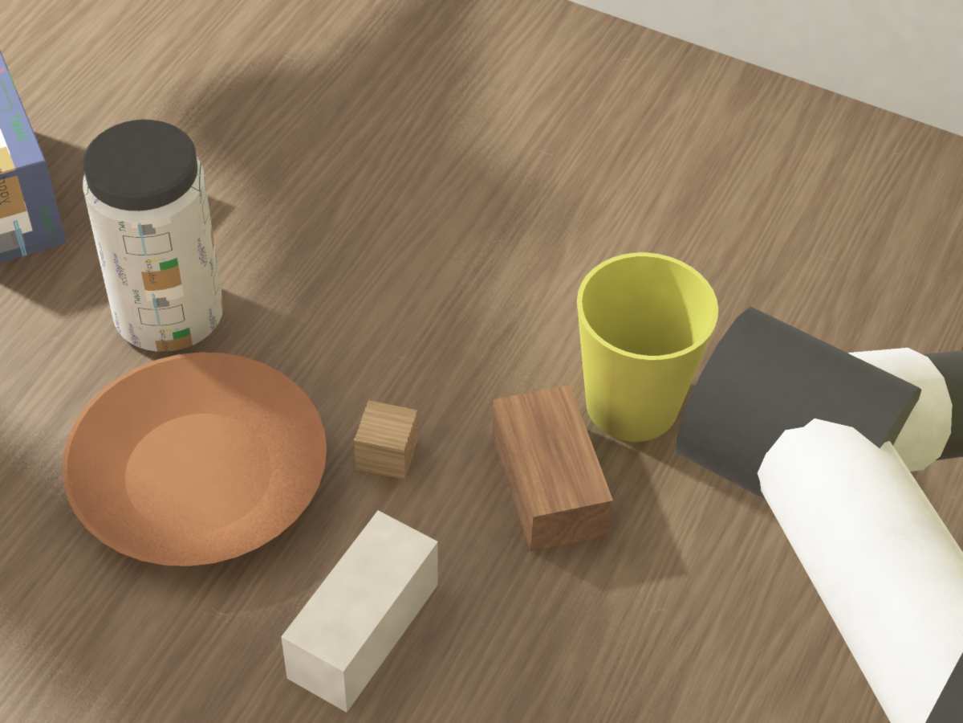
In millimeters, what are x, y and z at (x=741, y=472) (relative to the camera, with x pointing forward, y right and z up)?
(763, 120, -51)

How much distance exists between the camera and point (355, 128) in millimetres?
1233

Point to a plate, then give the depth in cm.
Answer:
(194,459), 103.6 cm

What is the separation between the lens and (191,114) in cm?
123.8

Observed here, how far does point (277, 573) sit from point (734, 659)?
0.274 meters

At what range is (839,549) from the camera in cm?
69.8

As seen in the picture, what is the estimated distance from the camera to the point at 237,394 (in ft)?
3.478

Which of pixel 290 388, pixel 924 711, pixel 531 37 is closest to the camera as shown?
pixel 924 711

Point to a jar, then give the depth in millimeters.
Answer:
(153,234), 1002 millimeters

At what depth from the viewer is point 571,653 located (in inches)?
37.85

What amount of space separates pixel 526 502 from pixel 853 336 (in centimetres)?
27.9

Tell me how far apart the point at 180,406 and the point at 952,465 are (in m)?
0.492

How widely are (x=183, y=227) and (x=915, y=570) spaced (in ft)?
1.703

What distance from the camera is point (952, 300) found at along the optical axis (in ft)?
3.738

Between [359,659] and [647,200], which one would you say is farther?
[647,200]

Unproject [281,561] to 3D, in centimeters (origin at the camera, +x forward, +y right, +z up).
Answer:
(99.6, -12.0, -12.0)

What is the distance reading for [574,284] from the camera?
1.141 meters

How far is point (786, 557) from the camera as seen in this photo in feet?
3.300

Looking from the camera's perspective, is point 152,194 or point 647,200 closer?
point 152,194
